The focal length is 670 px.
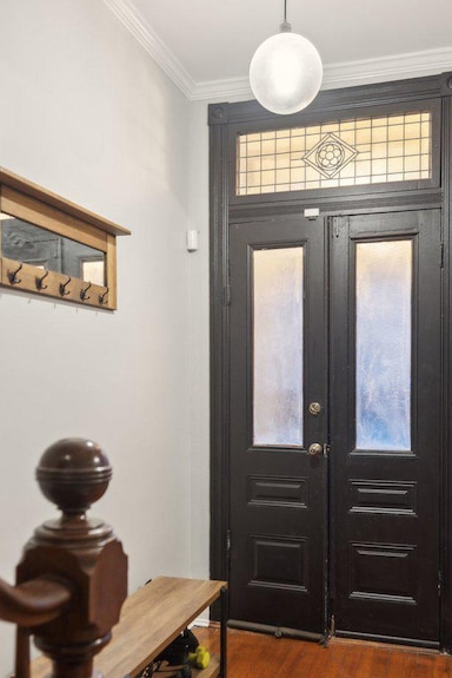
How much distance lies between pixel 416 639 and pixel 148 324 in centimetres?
201

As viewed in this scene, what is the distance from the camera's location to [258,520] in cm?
346

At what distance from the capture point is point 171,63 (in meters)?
3.49

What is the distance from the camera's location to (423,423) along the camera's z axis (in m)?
3.25

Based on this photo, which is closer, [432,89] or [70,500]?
[70,500]

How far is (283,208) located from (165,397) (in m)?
1.17

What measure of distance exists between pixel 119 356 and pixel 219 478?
1047 mm

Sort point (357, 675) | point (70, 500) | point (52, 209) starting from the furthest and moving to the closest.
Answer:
point (357, 675), point (52, 209), point (70, 500)

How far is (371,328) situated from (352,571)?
123 cm

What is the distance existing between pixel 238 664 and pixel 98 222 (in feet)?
6.69

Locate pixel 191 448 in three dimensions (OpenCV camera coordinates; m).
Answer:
(-0.19, 0.60, 3.63)

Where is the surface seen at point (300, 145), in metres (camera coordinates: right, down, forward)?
(0.39, -0.99, 3.63)

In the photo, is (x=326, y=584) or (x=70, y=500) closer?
(x=70, y=500)

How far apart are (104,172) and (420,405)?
181cm

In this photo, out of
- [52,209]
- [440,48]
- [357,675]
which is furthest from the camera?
[440,48]

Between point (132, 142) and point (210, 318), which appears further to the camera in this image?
point (210, 318)

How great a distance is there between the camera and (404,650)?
10.2ft

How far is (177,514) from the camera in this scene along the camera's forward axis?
3424 mm

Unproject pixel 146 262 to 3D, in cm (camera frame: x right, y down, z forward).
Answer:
(-37, -35, 321)

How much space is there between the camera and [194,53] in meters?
3.46

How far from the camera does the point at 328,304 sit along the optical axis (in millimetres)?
3444

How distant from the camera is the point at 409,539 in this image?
10.5ft

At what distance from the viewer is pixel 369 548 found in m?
3.27
